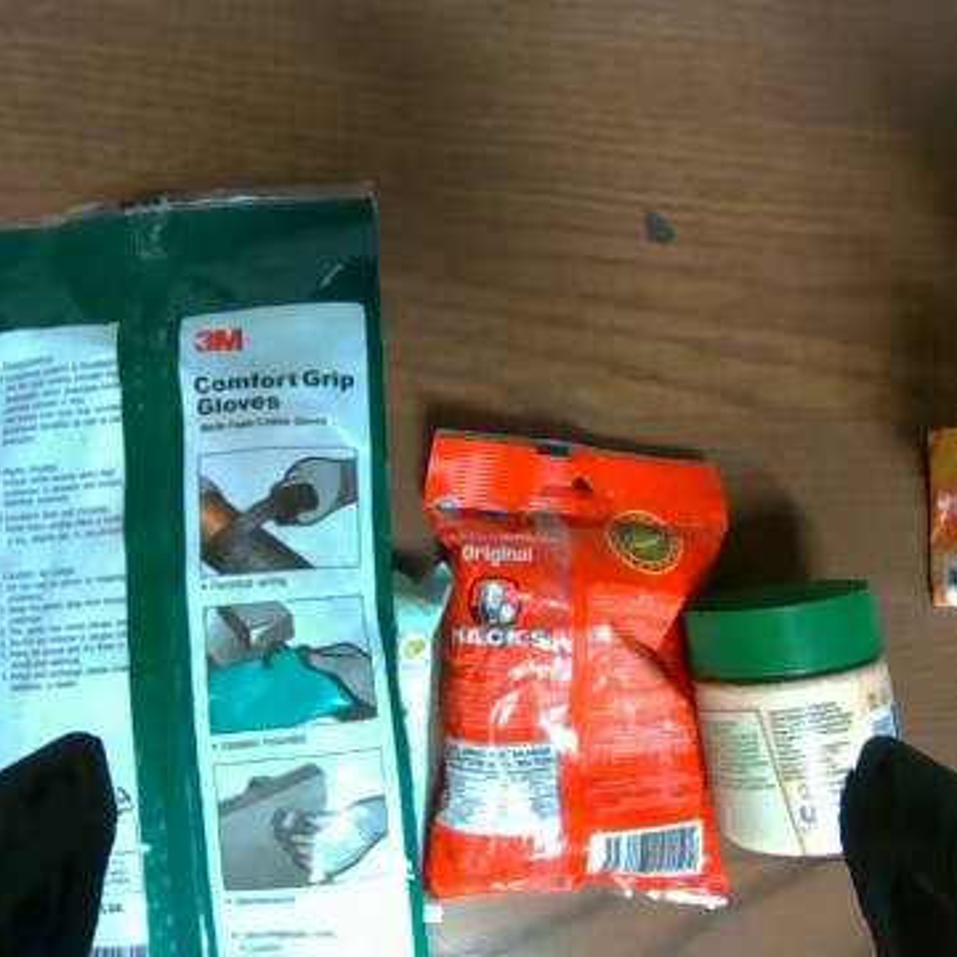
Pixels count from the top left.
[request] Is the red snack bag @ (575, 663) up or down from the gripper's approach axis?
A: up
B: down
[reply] B
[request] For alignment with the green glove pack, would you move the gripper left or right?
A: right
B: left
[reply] B
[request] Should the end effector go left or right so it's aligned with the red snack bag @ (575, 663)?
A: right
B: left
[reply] A
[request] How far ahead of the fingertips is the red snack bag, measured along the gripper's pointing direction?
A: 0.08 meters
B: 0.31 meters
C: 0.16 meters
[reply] C
